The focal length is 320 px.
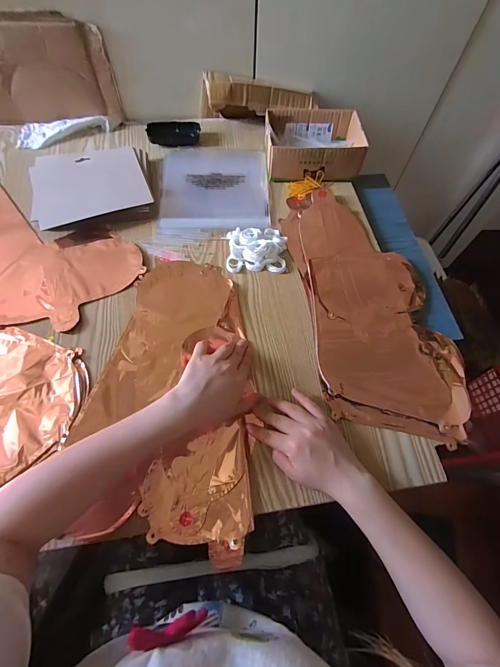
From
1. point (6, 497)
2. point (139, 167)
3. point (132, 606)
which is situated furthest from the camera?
point (139, 167)

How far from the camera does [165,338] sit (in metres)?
0.489

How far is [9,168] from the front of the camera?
2.136ft

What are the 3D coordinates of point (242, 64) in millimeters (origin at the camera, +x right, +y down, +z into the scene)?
(-16, -577, 687)

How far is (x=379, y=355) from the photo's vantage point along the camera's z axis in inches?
19.14

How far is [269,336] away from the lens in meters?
0.493

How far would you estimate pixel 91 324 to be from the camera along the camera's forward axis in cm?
49.5

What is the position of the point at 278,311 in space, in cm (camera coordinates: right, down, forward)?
(4.6, -3.6, 51.5)

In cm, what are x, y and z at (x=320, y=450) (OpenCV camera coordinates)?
(8.2, 13.7, 37.4)

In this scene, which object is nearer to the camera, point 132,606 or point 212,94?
point 132,606

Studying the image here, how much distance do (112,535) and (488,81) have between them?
1.215 metres

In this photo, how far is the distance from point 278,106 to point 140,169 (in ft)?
1.134

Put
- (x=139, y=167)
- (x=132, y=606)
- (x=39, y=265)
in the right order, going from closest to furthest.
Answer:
1. (x=132, y=606)
2. (x=39, y=265)
3. (x=139, y=167)

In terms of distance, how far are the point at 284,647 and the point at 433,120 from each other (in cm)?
113.0

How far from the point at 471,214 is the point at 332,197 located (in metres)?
0.754

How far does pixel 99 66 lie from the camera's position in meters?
0.641

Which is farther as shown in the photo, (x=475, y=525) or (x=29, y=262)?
(x=475, y=525)

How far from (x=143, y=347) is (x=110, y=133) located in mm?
538

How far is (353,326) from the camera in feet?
1.637

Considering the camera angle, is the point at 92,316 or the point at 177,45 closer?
the point at 92,316

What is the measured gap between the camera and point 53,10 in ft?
1.853

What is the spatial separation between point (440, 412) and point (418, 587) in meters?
0.212

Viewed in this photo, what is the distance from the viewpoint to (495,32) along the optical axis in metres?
0.710
